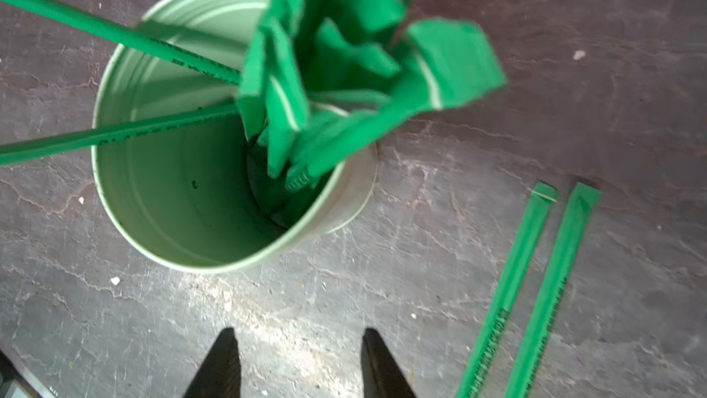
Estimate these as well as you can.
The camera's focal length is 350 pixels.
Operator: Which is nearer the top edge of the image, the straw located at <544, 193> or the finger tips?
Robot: the straw located at <544, 193>
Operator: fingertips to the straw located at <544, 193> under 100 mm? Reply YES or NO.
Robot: NO
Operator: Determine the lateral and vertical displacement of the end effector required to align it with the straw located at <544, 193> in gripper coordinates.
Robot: 159 mm right, 37 mm down
